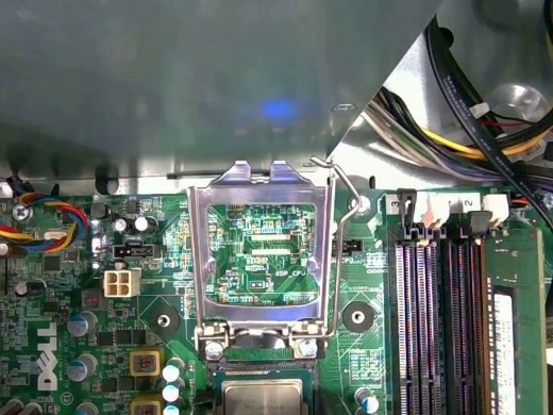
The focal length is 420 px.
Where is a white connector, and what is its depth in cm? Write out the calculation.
Location: (120, 283)
Edges: (103, 283), (139, 283)
Apparent span = 139 − 103 = 36 px
Actual span ≈ 1.3 cm
Depth = focal length × actual span / apparent span = 420 × 1.3 / 36 = 15.2 cm
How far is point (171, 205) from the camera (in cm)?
16.6
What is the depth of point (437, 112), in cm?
17.4
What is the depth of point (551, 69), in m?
0.174
